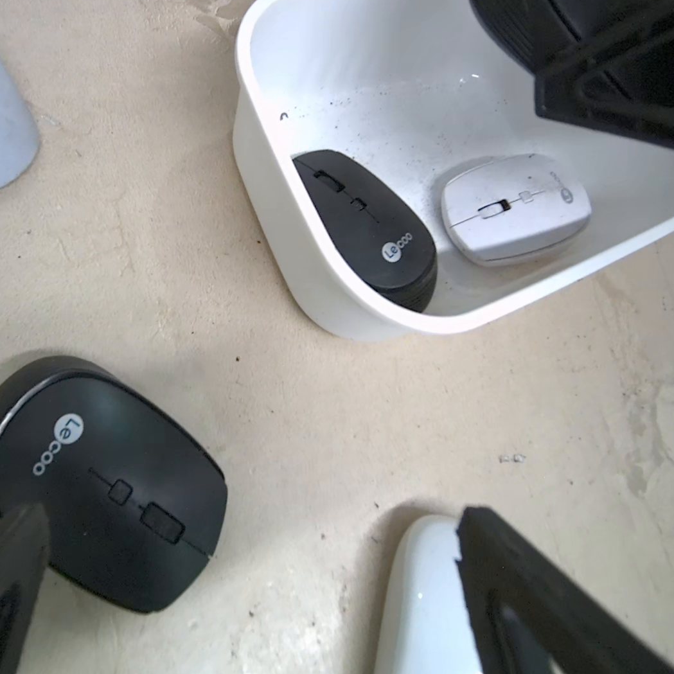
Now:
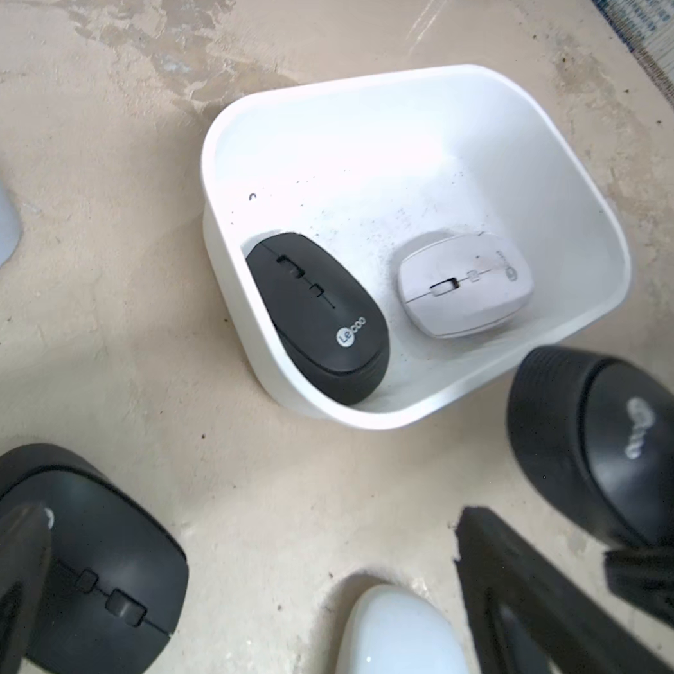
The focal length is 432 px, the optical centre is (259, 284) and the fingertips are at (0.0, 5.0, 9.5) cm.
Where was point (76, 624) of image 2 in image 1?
[110, 537]
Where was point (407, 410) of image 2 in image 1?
[463, 318]
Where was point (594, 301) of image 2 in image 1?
[657, 220]
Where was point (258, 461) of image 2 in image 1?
[296, 386]
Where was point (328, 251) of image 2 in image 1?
[368, 170]
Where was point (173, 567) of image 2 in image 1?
[211, 485]
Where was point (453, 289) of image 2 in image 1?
[504, 211]
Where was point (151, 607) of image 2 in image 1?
[189, 525]
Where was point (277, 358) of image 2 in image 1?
[328, 253]
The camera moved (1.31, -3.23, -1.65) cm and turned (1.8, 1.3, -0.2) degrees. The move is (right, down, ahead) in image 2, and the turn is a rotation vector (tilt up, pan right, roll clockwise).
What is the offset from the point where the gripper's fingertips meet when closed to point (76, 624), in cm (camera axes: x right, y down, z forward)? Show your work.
Same point in image 1: (110, 537)
Lens distortion: small
Corrected for the turn = (110, 537) rotated by (-1.8, -1.3, 0.2) degrees = (95, 557)
Parallax in y = 557 - 624 = -67 px
Pixels from centre = 557 - 284 = 273 px
Depth = (focal length × move down - pixels from centre × move ahead) / parallax = (432 × (-3.23) - 273 × (-1.65)) / (-67) = (-1395.36 - (-450.45)) / (-67) = -944.91 / (-67) = 14.1 cm
Right of the camera ≈ -6.0 cm
Down from the camera ≈ 10.4 cm
From the fingertips = (right, down, depth) - fingertips = (-6.0, 10.4, 14.1) - (0.0, 5.0, 9.5) = (-6.0, 5.4, 4.6) cm
Between the fingers? no
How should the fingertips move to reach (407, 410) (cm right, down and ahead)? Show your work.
Same point in image 1: (463, 318)
Lens distortion: small
Corrected for the turn = (463, 318) rotated by (-1.8, -1.3, 0.2) degrees = (452, 332)
Parallax in y = 332 - 410 = -78 px
Pixels from centre = 332 - 284 = 48 px
Depth = (focal length × move down - pixels from centre × move ahead) / parallax = (432 × (-3.23) - 48 × (-1.65)) / (-78) = (-1395.36 - (-79.2)) / (-78) = -1316.16 / (-78) = 16.9 cm
Right of the camera ≈ 5.8 cm
Down from the camera ≈ 4.7 cm
From the fingertips = (right, down, depth) - fingertips = (5.8, 4.7, 16.9) - (0.0, 5.0, 9.5) = (5.8, -0.3, 7.4) cm
Between the fingers? no
